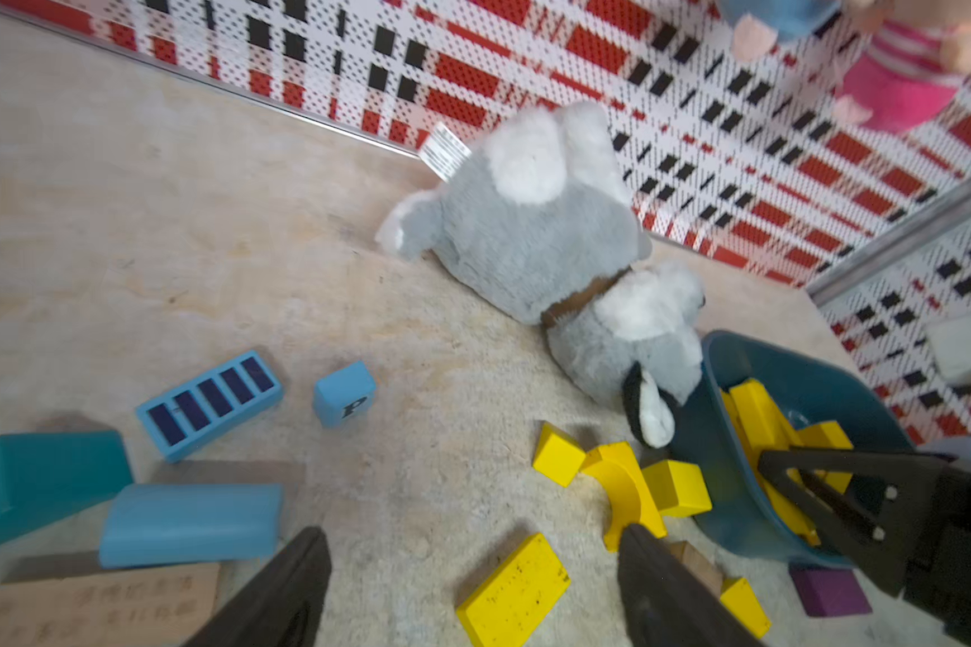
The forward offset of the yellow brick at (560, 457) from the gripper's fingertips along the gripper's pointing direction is 5.1 inches.
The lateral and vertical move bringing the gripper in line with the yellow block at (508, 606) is 0.8 inches to the right and 4.7 inches down.
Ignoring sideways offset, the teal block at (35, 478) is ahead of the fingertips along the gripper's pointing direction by 1.7 inches.
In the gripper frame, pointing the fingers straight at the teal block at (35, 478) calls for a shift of 6.7 inches to the left and 1.0 inches down.
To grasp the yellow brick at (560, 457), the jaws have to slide right.
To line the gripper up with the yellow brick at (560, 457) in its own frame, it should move 2.4 inches to the right and 3.9 inches down.
